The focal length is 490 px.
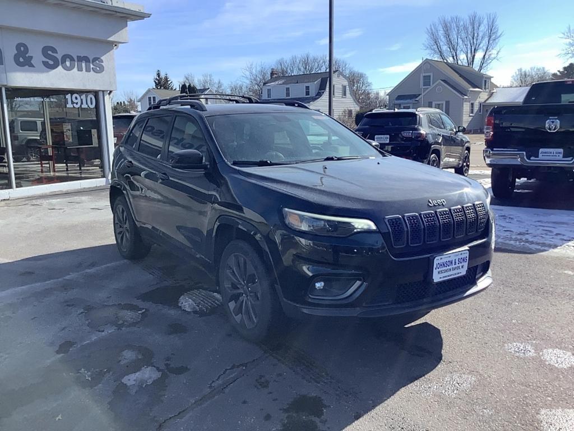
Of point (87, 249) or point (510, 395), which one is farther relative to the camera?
point (87, 249)

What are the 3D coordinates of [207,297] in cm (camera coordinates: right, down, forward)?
(-77, 79, 472)

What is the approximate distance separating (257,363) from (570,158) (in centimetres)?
657

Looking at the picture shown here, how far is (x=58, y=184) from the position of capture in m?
12.1

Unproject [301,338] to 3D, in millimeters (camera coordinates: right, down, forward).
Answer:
(115, 956, 3824)

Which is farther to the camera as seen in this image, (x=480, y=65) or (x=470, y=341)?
(x=480, y=65)

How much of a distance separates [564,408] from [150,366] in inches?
104

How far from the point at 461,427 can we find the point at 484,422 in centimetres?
14

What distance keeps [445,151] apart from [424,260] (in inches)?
369

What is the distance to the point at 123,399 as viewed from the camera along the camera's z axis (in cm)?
303

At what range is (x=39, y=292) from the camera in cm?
498

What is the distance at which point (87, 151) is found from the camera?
42.3 ft

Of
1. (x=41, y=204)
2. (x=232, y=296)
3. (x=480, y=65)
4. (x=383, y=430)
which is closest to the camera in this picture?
(x=383, y=430)

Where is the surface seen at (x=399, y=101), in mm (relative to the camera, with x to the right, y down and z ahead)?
(11985, -12104, 52469)

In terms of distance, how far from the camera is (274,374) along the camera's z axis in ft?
10.9

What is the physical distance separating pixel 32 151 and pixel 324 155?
9.89 metres

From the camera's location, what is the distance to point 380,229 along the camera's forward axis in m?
3.07

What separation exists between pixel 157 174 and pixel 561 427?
12.8 feet

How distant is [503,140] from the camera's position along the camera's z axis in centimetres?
812

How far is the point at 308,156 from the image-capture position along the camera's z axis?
14.4 ft

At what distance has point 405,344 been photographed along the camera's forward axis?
3707 millimetres

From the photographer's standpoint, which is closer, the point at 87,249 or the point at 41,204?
the point at 87,249

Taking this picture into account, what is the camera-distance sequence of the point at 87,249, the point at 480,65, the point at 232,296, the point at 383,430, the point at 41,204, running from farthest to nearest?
the point at 480,65
the point at 41,204
the point at 87,249
the point at 232,296
the point at 383,430
